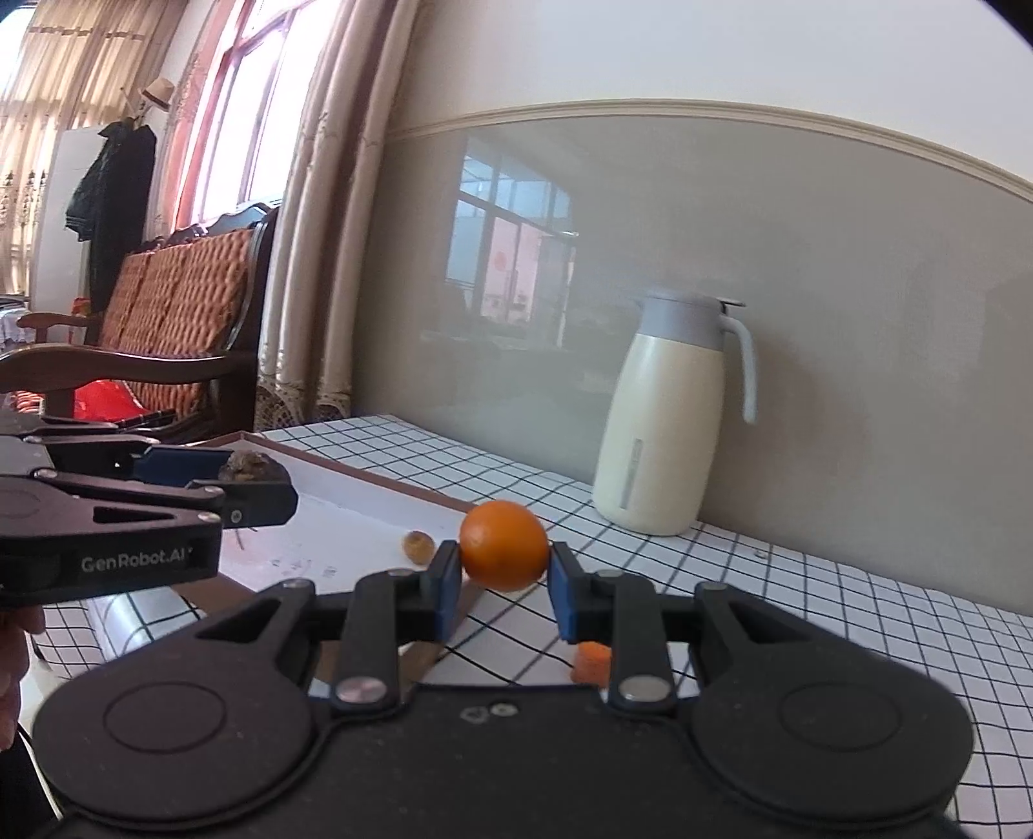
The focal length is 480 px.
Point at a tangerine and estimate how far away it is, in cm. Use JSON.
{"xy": [503, 543], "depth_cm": 13.7}
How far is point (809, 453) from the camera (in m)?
0.506
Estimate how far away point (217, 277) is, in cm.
92.4
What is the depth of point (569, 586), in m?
0.105
